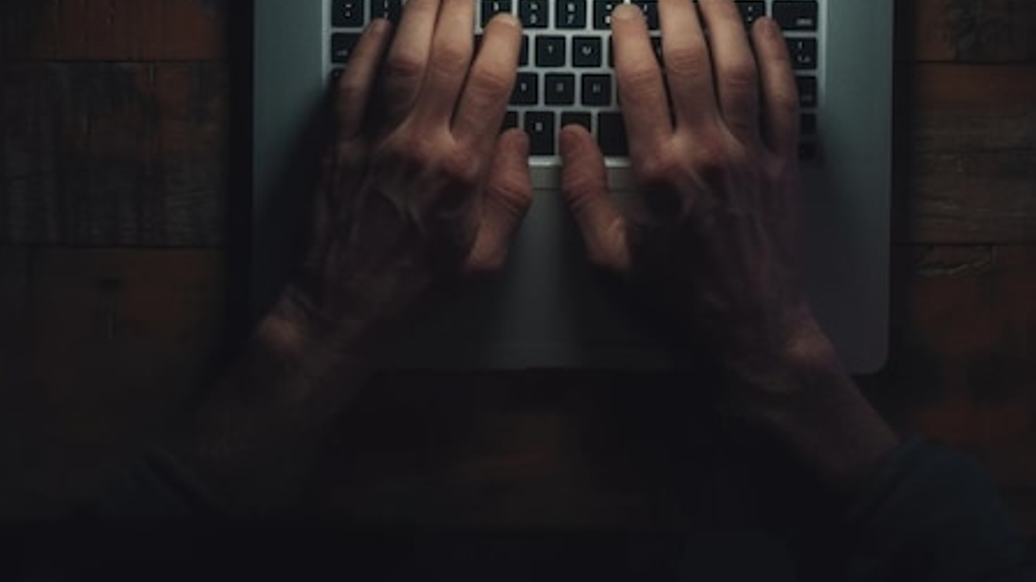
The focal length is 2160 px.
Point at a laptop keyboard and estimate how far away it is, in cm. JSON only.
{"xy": [582, 31], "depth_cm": 119.6}
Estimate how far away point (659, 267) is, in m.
1.194
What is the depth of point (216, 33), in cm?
122.7
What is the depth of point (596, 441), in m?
1.220
